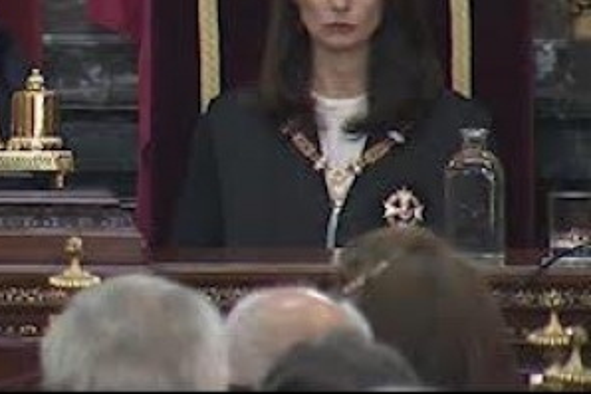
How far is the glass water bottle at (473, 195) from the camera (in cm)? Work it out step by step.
Edges: (474, 127), (474, 257)
True span ≈ 23.3 cm
Span in pixels = 257 − 127 = 130 px
Focal length ≈ 8850 px
Distance = focal length × true span / span in pixels = 8850 × 23.3 / 130 = 1586.2 cm
